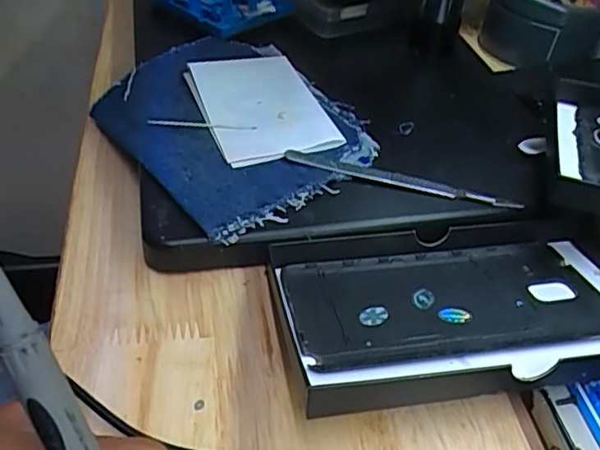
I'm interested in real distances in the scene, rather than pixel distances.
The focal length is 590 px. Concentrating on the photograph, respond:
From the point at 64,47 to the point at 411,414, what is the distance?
20.77 inches

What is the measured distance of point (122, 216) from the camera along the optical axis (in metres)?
0.321

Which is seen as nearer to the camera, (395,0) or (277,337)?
(277,337)

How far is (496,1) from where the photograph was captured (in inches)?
19.31

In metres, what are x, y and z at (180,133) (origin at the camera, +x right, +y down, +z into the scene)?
(-0.073, -0.056, 0.361)

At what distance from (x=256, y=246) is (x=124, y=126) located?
14.0 cm

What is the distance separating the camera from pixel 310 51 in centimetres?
43.4

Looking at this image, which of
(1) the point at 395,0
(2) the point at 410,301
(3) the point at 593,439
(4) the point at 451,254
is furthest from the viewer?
(1) the point at 395,0

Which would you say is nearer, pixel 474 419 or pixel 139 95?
pixel 474 419

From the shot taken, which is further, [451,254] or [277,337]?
[451,254]

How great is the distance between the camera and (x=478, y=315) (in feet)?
0.893

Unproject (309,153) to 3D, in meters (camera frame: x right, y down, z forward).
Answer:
(0.005, -0.041, 0.338)

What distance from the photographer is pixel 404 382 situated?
0.724ft

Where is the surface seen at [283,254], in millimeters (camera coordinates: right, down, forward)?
(-8, 15, 301)

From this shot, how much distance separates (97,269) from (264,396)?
0.369 feet

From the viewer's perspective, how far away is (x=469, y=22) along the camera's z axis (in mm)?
518

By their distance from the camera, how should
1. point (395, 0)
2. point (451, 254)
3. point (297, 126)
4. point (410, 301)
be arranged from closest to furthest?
1. point (410, 301)
2. point (451, 254)
3. point (297, 126)
4. point (395, 0)

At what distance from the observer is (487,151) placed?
0.354 metres

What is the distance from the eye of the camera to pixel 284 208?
0.996 ft

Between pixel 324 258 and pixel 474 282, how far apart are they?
0.249 ft

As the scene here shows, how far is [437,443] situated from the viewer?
0.242 meters

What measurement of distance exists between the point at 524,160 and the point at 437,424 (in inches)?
6.88

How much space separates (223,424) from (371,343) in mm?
70
